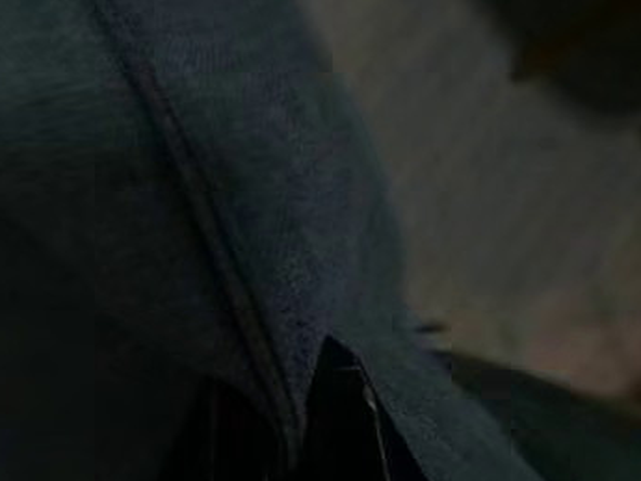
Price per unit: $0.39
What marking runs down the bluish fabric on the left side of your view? A raised, seam-like line runs diagonally down it.
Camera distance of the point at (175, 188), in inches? approx. 3.2 inches
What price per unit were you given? $0.39 per unit
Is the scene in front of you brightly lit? No, the scene is very dark.
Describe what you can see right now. It's a very dark, blurry close-up of bluish-grey fabric with a raised seam running down it, next to a brownish-grey surface on the right and black shapes at the bottom.
